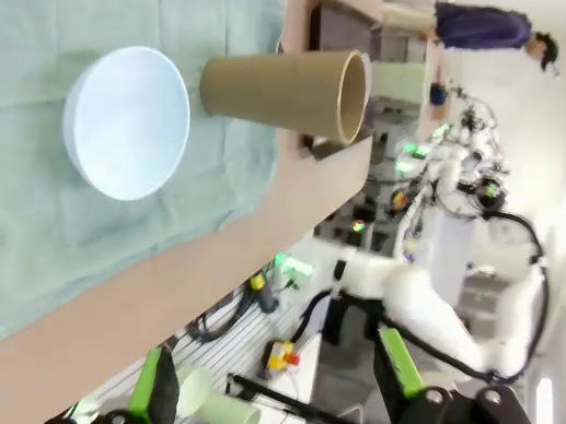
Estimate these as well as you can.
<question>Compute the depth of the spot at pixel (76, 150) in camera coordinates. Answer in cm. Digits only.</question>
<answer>24.8</answer>
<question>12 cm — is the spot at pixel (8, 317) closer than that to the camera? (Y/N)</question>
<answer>N</answer>
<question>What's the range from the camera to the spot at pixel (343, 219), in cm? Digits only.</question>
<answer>308.8</answer>
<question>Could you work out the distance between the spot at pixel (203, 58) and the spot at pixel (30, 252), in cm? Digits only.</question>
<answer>27.7</answer>
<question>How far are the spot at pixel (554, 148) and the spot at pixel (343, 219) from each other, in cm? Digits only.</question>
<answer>260.2</answer>
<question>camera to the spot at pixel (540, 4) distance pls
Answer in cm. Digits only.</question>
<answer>291.3</answer>
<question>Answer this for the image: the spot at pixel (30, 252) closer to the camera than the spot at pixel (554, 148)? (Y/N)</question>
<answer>Y</answer>
